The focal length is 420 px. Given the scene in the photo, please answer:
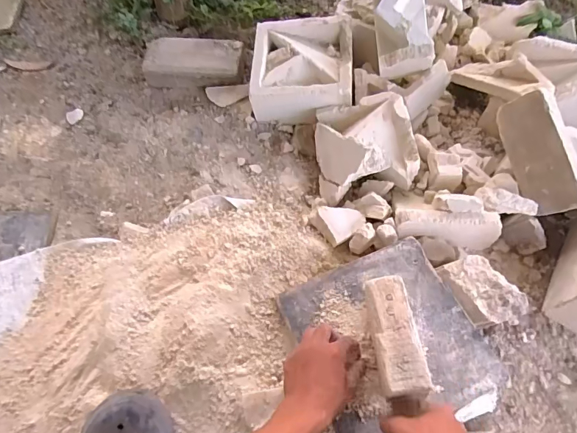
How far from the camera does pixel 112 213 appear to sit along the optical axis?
0.78m

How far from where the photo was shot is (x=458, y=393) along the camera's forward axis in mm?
558

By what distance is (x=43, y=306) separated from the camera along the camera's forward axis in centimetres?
67.7

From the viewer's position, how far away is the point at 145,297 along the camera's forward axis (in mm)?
628

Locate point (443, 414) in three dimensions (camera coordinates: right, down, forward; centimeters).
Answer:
(16.6, 21.3, 44.7)

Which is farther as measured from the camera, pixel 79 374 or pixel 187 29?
pixel 187 29

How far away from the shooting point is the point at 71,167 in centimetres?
83.3

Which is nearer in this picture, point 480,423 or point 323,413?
point 323,413

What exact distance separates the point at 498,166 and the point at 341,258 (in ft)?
1.27

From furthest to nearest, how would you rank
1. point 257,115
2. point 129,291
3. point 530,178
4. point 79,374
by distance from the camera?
point 257,115
point 530,178
point 129,291
point 79,374

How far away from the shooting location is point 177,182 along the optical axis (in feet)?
2.65

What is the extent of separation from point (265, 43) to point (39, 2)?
0.68 metres

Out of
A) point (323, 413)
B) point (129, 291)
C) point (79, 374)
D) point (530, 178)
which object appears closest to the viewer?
point (323, 413)

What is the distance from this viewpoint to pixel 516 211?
2.251ft

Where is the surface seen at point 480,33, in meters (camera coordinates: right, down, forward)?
(0.429, -0.408, 0.930)

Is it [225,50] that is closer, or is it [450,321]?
[450,321]

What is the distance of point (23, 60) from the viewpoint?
0.97 meters

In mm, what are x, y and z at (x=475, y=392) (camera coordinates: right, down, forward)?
(252, 236, 560)

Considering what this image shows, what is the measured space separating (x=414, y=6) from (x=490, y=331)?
24.11 inches

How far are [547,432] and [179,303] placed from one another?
1.866 ft

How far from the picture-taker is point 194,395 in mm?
569

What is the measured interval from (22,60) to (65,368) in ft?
2.50

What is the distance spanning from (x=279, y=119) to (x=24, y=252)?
0.53 meters
